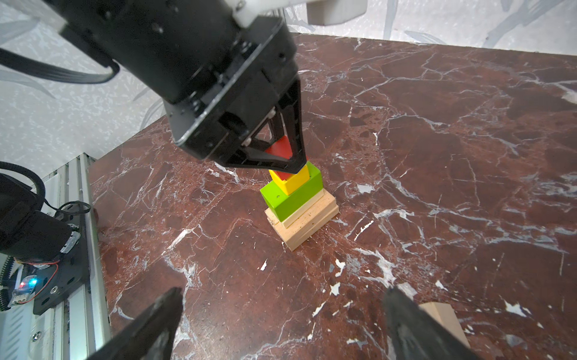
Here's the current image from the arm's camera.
<question>Would you say my fingertips are to the left of the yellow block seen at 291,184?
[A] No [B] Yes</question>
<answer>[B] Yes</answer>
<question>With fingertips that can travel 5 centimeters in a straight line, would the gripper fail to reach the green bar seen at 283,204?
[A] No [B] Yes</question>
<answer>[B] Yes</answer>
